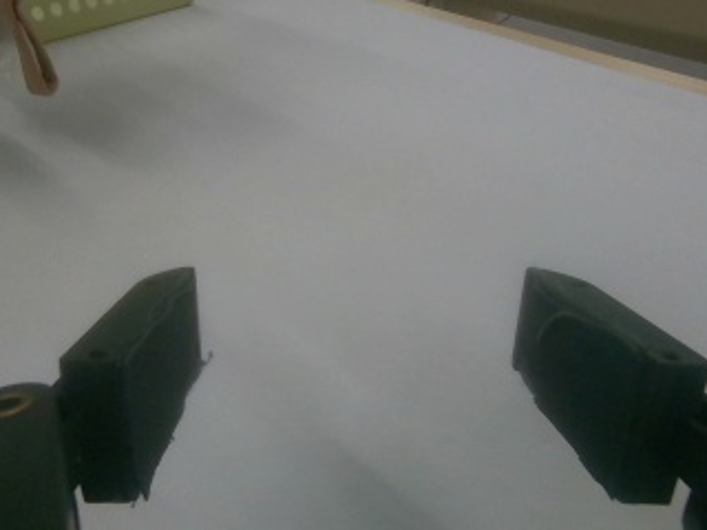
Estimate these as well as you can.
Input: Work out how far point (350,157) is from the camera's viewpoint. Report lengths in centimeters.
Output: approx. 27.0 cm
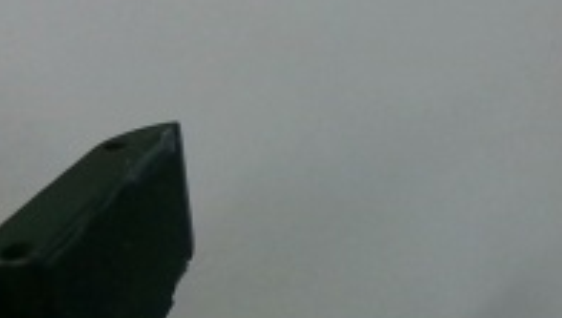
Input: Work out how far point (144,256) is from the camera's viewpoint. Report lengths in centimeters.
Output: approx. 8.8 cm
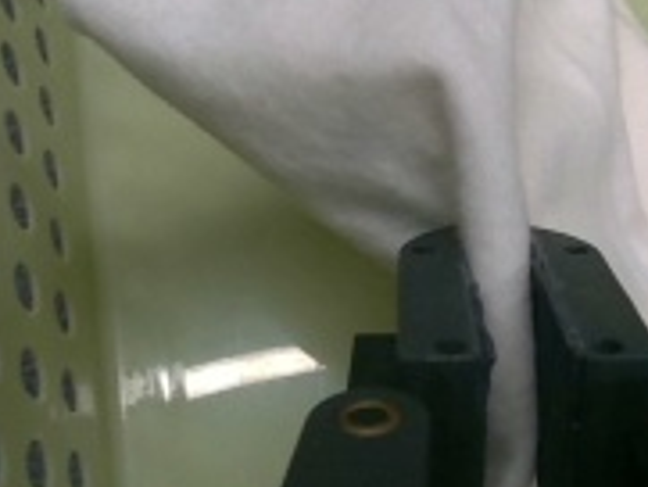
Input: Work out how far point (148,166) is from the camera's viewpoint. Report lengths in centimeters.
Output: approx. 18.5 cm
